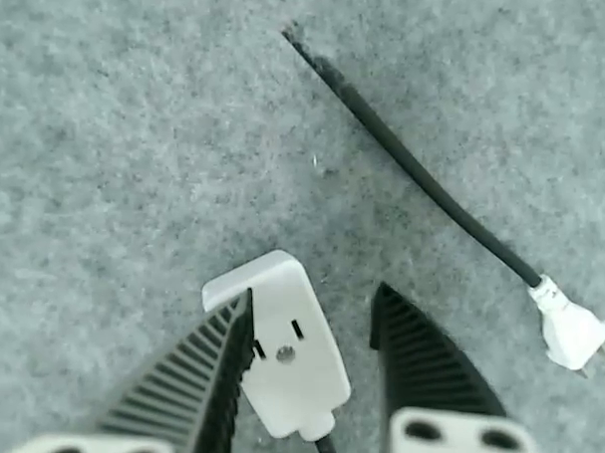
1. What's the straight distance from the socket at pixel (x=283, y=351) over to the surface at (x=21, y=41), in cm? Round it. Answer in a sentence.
The surface at (x=21, y=41) lies at a distance from the socket at pixel (x=283, y=351) of about 11 centimetres.
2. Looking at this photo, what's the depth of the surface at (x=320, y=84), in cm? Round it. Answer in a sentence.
The surface at (x=320, y=84) lies at roughly 14 centimetres from the camera.
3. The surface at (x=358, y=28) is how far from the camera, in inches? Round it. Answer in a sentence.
The surface at (x=358, y=28) appears at a camera distance of 5 inches.
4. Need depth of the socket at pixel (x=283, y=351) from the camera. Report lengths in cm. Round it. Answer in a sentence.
From the viewpoint of this photo, the socket at pixel (x=283, y=351) is 13 centimetres away.
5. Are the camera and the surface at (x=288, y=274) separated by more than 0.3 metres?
no
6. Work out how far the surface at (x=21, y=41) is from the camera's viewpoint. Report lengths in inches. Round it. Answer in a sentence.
Relative to the camera, the surface at (x=21, y=41) sits at a depth of 4 inches.
